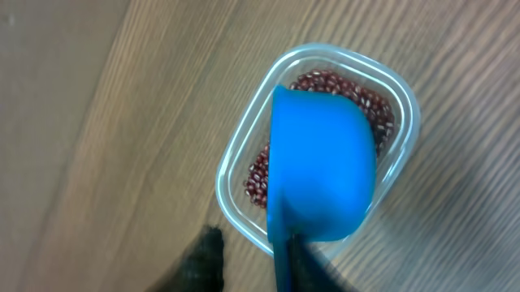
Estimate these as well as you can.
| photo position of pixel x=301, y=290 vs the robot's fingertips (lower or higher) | Lower. |
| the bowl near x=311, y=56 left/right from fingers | 0.040 metres right. |
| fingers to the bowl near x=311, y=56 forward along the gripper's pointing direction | 0.137 metres. |
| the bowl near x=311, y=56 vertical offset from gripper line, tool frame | 0.049 metres up. |
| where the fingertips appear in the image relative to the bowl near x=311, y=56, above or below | Below. |
